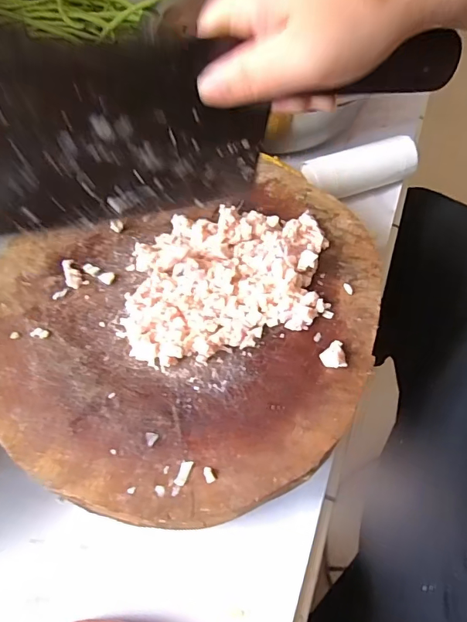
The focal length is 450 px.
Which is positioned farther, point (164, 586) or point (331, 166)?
point (331, 166)

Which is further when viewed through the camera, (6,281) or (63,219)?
(6,281)

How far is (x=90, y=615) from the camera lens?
311 mm

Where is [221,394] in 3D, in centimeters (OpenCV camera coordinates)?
(-0.8, 5.6, 30.3)

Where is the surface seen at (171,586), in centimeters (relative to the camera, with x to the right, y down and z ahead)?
(-4.4, 19.7, 32.4)

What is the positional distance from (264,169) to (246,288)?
5.43 inches

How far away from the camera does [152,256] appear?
34.6 centimetres

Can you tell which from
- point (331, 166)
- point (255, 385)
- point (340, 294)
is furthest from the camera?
point (331, 166)

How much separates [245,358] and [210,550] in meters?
0.149

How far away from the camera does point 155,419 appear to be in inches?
11.59

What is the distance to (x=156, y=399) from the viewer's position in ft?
0.988

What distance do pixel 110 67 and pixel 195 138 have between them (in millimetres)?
59

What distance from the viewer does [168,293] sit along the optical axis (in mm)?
334

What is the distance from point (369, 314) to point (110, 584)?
0.268 m

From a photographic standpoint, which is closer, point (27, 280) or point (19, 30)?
point (19, 30)

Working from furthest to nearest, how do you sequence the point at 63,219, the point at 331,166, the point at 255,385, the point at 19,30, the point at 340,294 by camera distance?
the point at 331,166
the point at 340,294
the point at 255,385
the point at 63,219
the point at 19,30

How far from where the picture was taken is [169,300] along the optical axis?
328 millimetres

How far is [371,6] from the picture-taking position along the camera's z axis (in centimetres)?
18.6

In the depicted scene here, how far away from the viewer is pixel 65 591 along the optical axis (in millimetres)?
321

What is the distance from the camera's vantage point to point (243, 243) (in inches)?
13.88

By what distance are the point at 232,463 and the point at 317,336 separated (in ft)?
0.348

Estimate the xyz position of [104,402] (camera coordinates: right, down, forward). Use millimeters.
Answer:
(-85, 61, 300)

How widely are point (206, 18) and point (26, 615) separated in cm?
38.5
